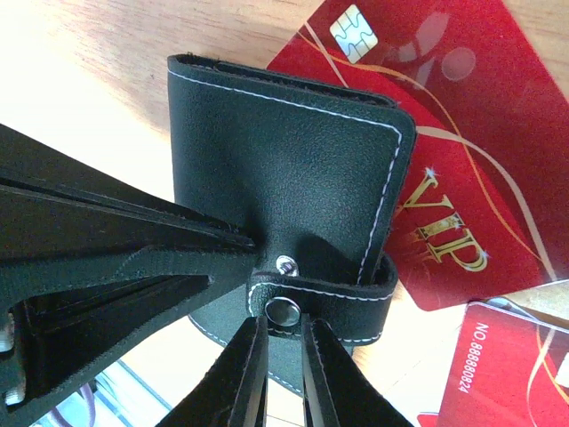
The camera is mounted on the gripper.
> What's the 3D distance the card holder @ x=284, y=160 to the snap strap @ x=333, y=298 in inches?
1.4
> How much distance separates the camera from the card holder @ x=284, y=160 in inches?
3.5
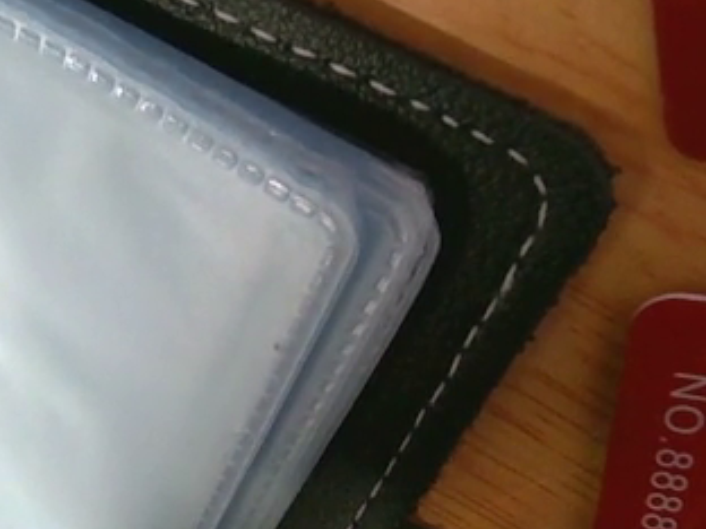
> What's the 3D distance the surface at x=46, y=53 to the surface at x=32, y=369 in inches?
1.1
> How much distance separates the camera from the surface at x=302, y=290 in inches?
2.6
